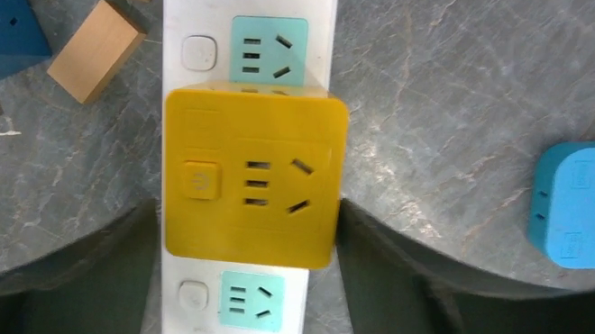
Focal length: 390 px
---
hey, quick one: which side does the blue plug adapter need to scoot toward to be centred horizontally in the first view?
Left
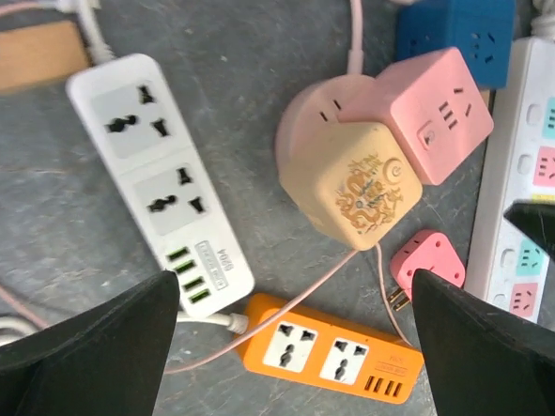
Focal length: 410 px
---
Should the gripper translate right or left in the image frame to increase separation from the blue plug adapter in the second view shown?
Left
